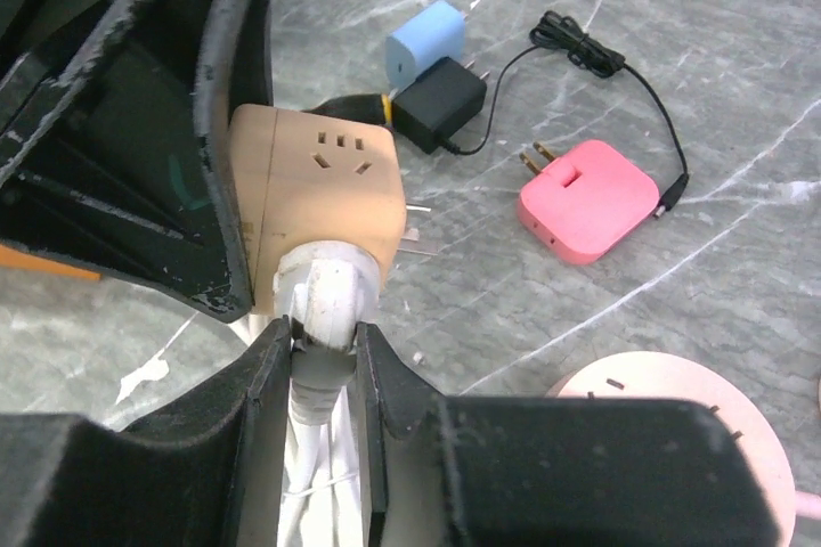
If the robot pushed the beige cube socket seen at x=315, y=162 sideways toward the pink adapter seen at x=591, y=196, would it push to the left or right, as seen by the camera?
right
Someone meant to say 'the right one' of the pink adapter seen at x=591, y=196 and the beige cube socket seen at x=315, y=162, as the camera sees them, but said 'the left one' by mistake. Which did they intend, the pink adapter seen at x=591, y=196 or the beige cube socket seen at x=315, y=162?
the pink adapter
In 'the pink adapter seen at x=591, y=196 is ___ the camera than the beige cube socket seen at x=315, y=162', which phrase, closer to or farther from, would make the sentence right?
farther from
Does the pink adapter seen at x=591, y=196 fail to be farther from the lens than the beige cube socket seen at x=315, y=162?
no
